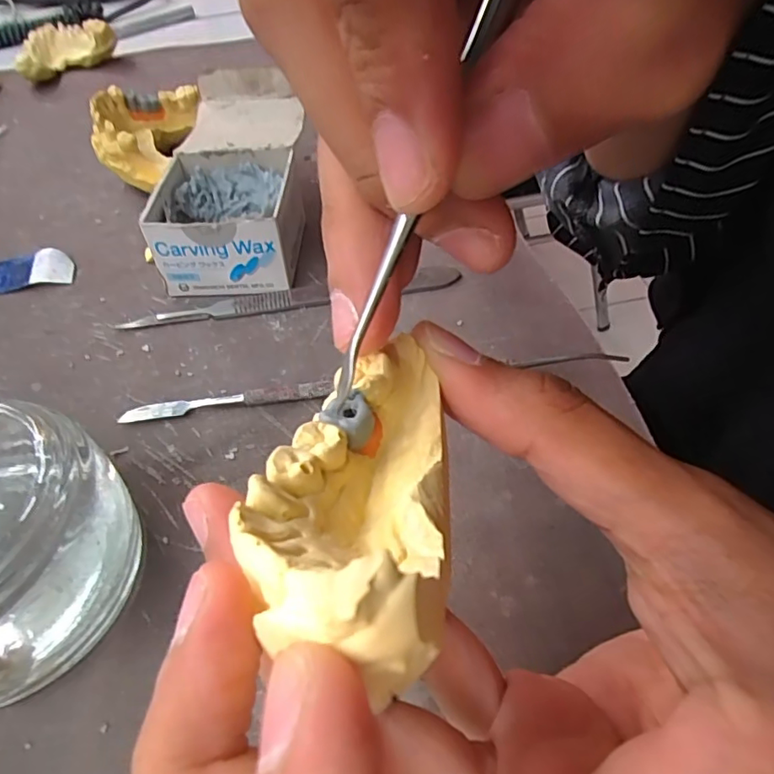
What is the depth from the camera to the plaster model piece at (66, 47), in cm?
40.5
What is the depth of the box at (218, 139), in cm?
25.0
